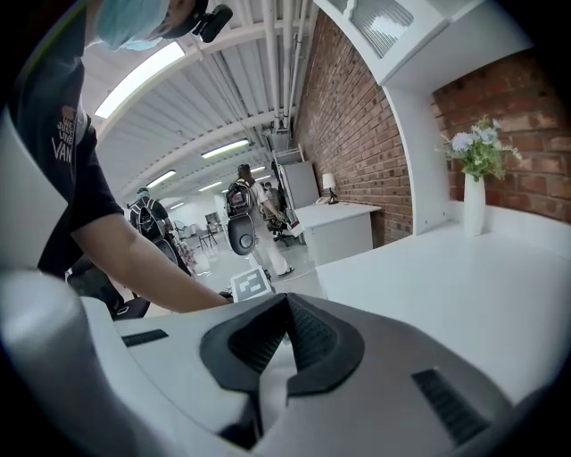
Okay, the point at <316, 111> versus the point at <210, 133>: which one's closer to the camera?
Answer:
The point at <316, 111>.
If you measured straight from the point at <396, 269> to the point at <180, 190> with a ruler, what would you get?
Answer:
5.49 m.
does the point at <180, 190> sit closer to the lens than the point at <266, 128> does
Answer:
No.
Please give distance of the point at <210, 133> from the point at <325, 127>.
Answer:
2.61 m.
